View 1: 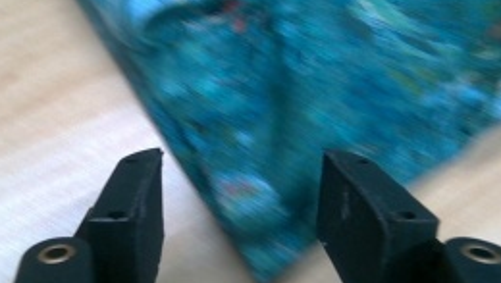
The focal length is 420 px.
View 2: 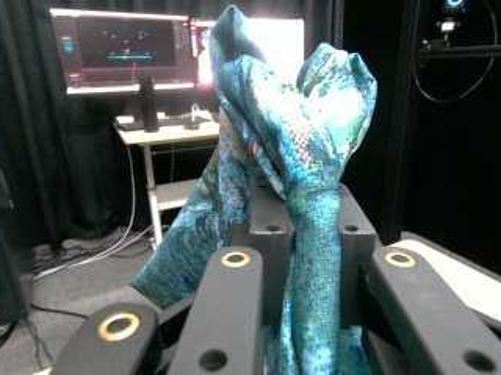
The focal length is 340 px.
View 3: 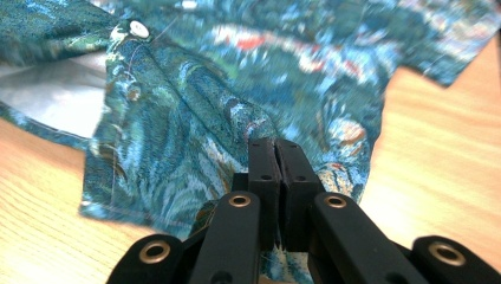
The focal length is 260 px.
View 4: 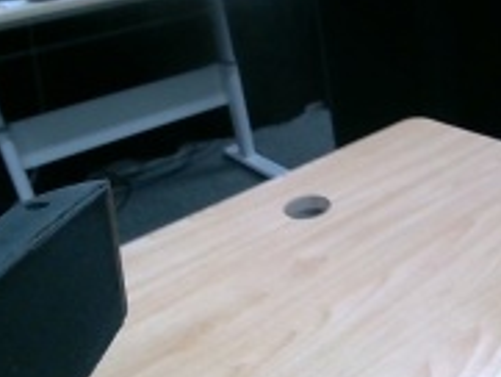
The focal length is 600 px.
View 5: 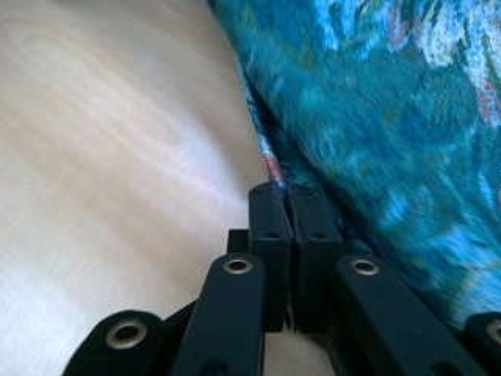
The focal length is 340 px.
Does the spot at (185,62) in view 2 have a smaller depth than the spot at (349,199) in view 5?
no

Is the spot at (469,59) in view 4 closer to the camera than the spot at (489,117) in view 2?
no

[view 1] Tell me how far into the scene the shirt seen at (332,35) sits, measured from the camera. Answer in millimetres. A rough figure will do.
155

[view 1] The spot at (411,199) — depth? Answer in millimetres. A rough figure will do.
79

